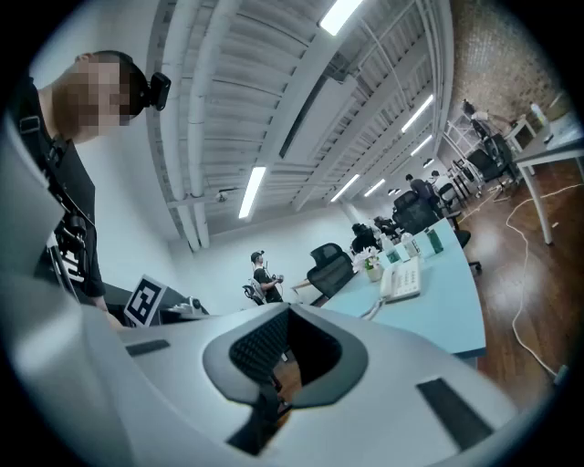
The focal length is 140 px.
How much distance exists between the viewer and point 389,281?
18.68 inches

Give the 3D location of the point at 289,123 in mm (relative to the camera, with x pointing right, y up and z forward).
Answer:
(-42, 1463, 1552)

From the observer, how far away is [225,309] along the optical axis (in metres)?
2.409

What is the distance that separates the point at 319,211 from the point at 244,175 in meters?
2.770

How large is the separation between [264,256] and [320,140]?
8.781 feet

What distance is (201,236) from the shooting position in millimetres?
2393

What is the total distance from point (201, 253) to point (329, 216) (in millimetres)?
3876

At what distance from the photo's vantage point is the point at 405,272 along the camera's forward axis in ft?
1.517

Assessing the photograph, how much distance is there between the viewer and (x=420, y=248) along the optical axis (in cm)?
68.9

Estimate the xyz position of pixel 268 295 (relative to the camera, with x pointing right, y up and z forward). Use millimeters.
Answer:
(-474, -1231, 2549)

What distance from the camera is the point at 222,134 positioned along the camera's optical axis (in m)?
1.531

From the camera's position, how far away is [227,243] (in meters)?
3.008

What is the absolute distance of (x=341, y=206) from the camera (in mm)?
4899

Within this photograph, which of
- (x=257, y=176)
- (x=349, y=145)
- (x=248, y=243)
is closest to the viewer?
(x=257, y=176)

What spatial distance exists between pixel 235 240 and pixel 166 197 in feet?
5.923

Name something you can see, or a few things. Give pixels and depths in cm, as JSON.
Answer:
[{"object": "telephone", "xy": [401, 279], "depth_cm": 44.8}]

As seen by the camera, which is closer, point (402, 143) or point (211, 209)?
point (211, 209)

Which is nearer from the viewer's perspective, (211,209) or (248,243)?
(211,209)
